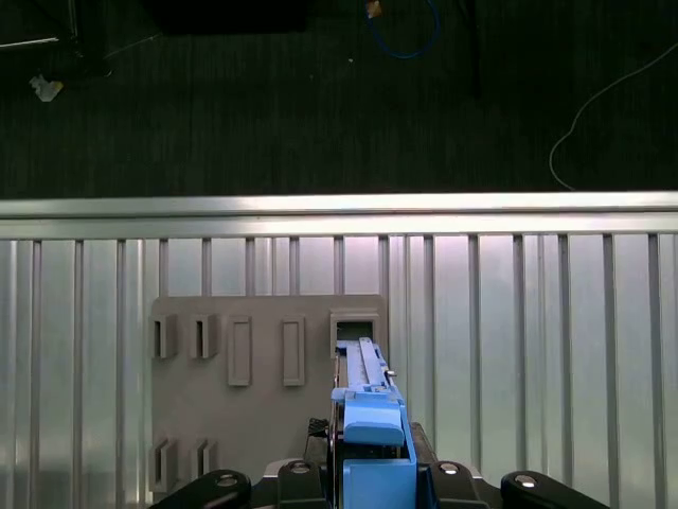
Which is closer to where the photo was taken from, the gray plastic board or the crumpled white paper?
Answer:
gray plastic board
